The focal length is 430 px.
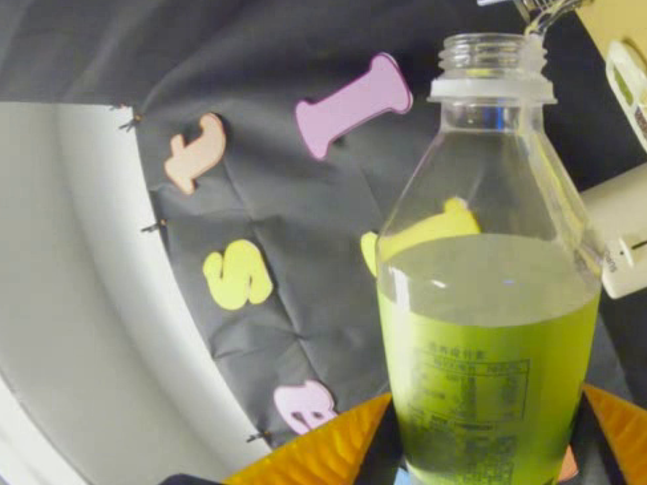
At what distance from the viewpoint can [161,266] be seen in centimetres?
146.0

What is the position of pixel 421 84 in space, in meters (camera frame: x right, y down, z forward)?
(0.188, -0.383, 0.832)

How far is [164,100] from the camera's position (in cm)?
118.9

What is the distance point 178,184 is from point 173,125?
197mm

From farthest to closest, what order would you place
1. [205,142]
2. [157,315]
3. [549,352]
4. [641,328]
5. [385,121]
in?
[157,315], [205,142], [385,121], [641,328], [549,352]

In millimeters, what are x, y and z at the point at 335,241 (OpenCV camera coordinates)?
(28, -4, 1015)

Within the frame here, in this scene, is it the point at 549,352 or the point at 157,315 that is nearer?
the point at 549,352

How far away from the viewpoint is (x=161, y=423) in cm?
151.8

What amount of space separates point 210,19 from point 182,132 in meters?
0.37

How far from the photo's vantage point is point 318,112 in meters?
0.97

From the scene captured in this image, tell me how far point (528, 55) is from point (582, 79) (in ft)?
2.49

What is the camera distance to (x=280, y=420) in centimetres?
123.8

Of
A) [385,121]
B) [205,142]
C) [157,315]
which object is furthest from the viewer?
[157,315]

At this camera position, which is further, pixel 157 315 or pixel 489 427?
pixel 157 315

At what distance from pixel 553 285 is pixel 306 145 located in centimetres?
96.5

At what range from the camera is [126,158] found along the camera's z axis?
1.51 metres

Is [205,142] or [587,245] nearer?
[587,245]

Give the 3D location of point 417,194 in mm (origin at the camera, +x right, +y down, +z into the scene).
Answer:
(21, -12, 95)

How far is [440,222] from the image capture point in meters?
0.09

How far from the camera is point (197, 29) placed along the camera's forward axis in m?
1.02

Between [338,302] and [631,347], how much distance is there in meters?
0.68

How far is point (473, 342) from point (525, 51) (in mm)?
75

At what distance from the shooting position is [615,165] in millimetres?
629
